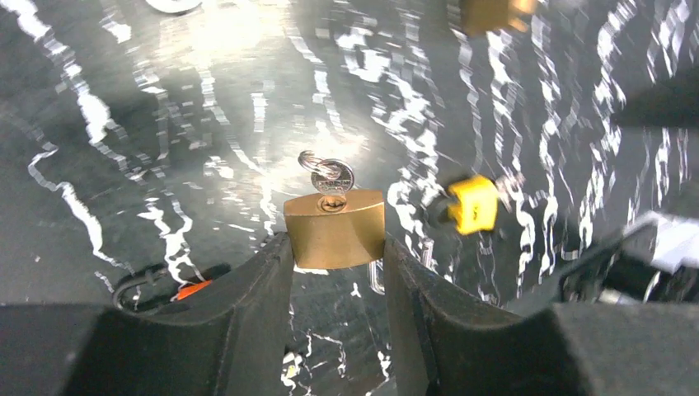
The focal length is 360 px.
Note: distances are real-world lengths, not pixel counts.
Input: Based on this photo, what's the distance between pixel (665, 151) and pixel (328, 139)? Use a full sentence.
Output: The distance of pixel (665, 151) from pixel (328, 139) is about 0.506 m.
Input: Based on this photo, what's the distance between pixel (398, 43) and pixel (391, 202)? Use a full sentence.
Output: The distance of pixel (398, 43) from pixel (391, 202) is about 0.133 m.
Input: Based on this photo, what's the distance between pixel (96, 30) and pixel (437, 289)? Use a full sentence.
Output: The distance of pixel (96, 30) from pixel (437, 289) is about 0.234 m.
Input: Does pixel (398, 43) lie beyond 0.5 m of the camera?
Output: no
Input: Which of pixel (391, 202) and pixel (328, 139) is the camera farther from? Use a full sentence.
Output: Ranking pixel (391, 202) and pixel (328, 139) by depth, the farther comes out as pixel (391, 202).
